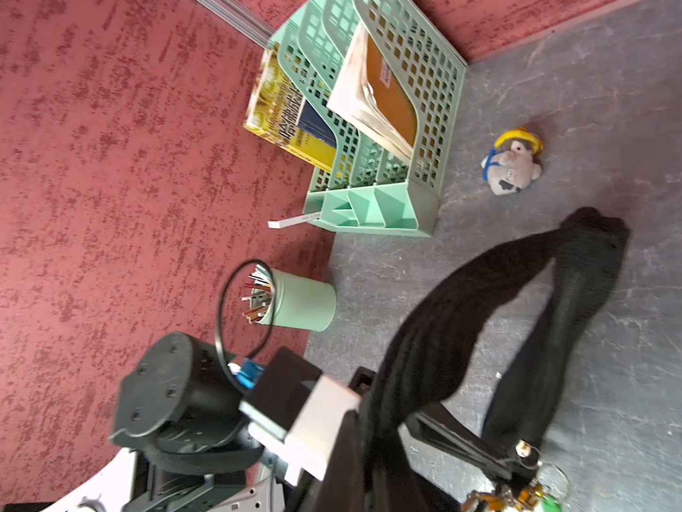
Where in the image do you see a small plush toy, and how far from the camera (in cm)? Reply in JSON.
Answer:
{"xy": [511, 163], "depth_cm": 42.4}

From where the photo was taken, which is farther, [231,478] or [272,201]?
[272,201]

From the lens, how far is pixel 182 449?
21.2 centimetres

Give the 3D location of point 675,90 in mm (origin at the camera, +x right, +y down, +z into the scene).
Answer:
(385, -177, 341)

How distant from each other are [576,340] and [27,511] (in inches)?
22.73

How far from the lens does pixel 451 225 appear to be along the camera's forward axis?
1.790 ft

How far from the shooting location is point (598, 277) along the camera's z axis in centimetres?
33.0

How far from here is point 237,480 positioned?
0.257 meters

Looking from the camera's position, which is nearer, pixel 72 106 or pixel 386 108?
pixel 386 108

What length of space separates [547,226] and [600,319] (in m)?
0.125

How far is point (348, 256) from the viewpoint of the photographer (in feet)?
2.476

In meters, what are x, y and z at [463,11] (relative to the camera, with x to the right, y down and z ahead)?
(0.209, -0.387, 0.526)

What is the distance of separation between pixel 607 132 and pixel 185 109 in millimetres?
715

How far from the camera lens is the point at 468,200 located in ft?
1.736

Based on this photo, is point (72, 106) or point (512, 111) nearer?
point (512, 111)

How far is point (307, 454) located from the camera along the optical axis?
130 mm

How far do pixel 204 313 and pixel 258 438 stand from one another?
0.635 m

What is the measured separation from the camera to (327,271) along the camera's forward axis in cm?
80.6
